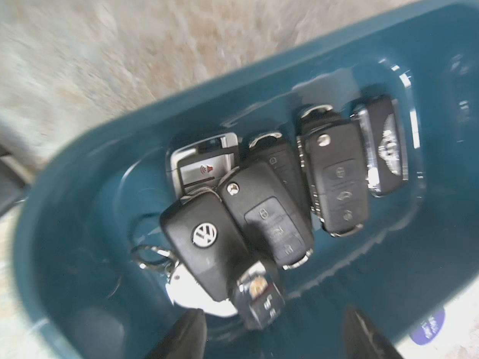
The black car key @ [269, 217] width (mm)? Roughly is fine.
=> 31
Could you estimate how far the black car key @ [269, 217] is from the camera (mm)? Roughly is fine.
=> 134
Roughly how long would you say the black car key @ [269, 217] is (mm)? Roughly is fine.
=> 63
